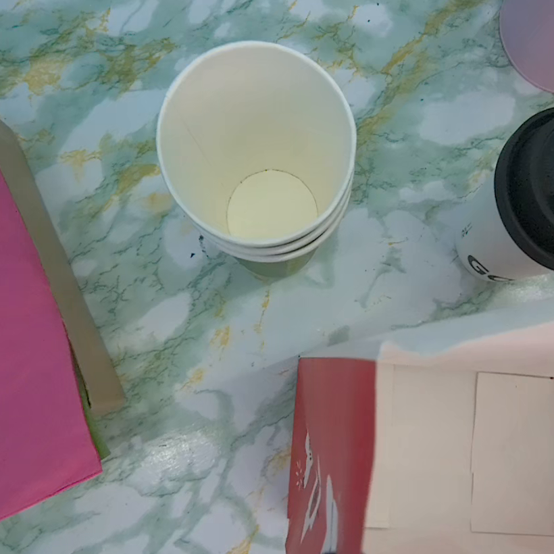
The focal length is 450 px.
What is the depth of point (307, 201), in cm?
30.8
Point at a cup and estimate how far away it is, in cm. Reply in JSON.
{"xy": [255, 118], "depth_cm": 24.6}
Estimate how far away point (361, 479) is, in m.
0.079
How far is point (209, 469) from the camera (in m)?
0.321
